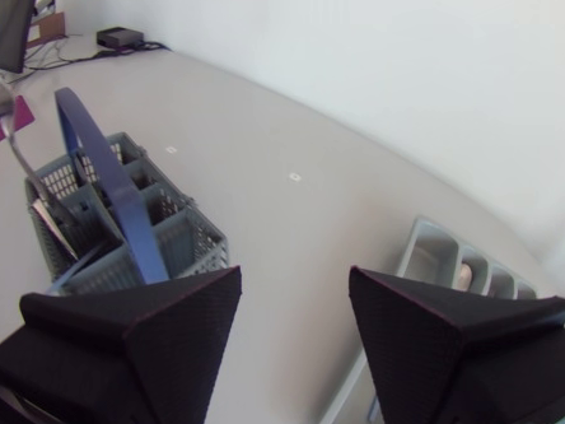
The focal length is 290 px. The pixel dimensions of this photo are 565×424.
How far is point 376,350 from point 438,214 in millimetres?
521

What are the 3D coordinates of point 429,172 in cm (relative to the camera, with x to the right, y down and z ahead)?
(35.4, -9.3, 63.1)

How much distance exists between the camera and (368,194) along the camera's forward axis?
1.713 ft

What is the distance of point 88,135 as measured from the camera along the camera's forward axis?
0.521 feet

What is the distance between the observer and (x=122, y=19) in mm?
967

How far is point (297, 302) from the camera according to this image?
347 millimetres

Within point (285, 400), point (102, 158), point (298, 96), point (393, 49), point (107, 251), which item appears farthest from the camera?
point (298, 96)

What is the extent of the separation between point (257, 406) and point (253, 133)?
0.50 meters

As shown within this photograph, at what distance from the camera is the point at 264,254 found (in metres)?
0.39

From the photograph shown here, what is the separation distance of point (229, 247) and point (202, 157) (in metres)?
0.20

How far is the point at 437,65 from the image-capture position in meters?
0.49

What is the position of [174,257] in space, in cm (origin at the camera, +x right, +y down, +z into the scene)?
(-11.1, 4.8, 28.1)

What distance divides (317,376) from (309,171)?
1.178ft

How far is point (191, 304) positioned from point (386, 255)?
39.9 cm

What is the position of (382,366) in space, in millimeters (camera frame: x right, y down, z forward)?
(32, 52, 83)

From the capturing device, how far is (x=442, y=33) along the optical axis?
44.6cm

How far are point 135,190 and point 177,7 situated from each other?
38.60 inches

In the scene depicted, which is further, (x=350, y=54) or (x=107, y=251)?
(x=350, y=54)

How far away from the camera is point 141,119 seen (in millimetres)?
553

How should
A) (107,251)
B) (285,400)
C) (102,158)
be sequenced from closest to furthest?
(102,158) → (285,400) → (107,251)

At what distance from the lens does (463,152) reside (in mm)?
559

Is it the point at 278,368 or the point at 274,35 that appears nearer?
the point at 278,368

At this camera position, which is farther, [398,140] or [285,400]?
[398,140]
